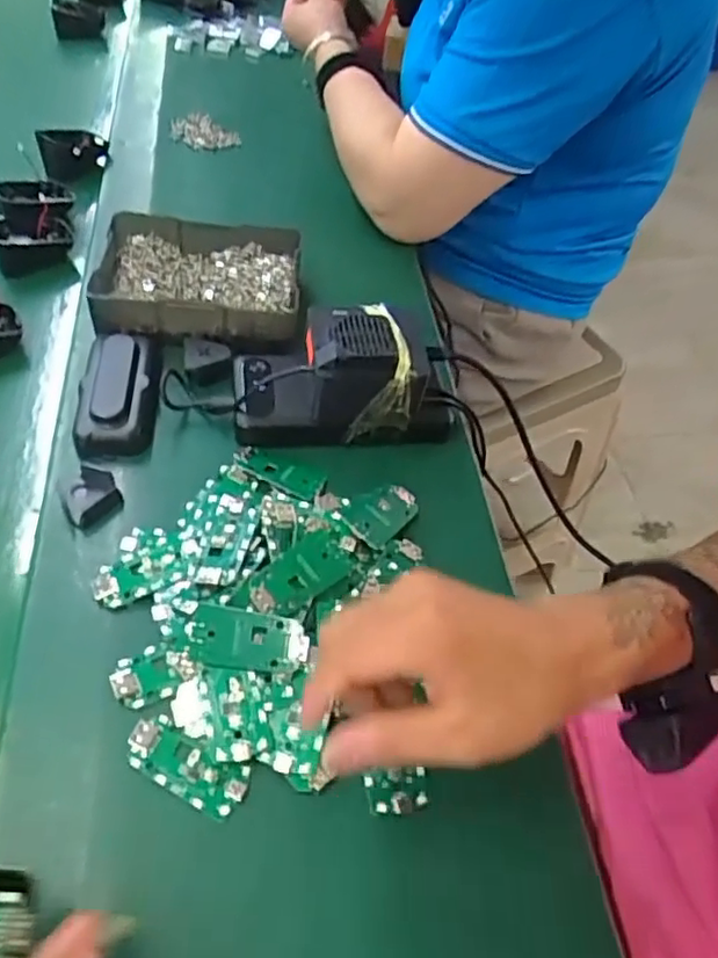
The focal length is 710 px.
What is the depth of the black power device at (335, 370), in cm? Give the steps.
Endpoints: (232, 381), (436, 373)
True span ≈ 14.3 cm
Apparent span = √((436 - 232)² + (381 - 373)²) = 204 px
Depth = focal length × true span / apparent span = 710 × 14.3 / 204 = 49.8 cm
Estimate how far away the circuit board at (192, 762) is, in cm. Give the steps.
Endpoints: (130, 733), (243, 801)
True span ≈ 6.7 cm
Apparent span = √((243 - 130)² + (801 - 733)²) = 132 px
Depth = focal length × true span / apparent span = 710 × 6.7 / 132 = 36.0 cm
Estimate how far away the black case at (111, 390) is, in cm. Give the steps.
Endpoints: (128, 334), (109, 460)
True span ≈ 9.2 cm
Apparent span = √((128 - 109)² + (460 - 334)²) = 127 px
Depth = focal length × true span / apparent span = 710 × 9.2 / 127 = 51.4 cm
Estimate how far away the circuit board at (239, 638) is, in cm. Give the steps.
Endpoints: (185, 629), (308, 650)
True span ≈ 6.9 cm
Apparent span = √((308 - 185)² + (650 - 629)²) = 125 px
Depth = focal length × true span / apparent span = 710 × 6.9 / 125 = 39.2 cm
